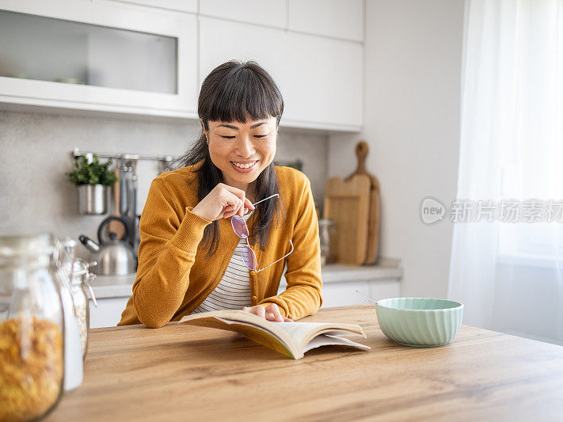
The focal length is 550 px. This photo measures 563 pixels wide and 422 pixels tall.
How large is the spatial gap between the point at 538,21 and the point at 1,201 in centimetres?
240

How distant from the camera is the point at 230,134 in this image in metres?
1.46

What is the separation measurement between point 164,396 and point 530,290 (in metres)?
1.73

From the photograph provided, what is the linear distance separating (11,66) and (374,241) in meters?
1.93

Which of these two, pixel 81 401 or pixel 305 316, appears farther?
pixel 305 316

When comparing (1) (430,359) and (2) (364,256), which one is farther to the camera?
(2) (364,256)

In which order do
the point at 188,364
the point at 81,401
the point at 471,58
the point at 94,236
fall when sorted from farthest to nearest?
1. the point at 94,236
2. the point at 471,58
3. the point at 188,364
4. the point at 81,401

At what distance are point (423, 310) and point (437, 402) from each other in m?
0.29

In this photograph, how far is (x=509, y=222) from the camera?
7.08 feet

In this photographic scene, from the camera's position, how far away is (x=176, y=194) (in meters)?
1.59

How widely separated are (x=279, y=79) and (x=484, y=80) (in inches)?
40.2

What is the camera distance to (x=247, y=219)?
5.48 ft

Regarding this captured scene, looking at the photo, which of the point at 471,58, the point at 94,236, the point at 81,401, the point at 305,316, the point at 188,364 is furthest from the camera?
the point at 94,236

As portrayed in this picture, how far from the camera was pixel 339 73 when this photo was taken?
301 cm

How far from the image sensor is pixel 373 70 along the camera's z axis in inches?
120

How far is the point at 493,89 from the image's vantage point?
88.1 inches

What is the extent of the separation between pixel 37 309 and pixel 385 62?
2606 millimetres

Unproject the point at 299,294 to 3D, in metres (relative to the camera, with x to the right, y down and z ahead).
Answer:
(0.05, 0.23, 1.53)

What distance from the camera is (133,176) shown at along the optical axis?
109 inches

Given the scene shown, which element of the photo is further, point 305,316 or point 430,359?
point 305,316

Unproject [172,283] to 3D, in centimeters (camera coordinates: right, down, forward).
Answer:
(-28, 18, 139)

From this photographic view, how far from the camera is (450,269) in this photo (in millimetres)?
2404

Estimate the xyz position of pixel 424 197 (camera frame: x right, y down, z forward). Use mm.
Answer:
(707, -66, 2712)
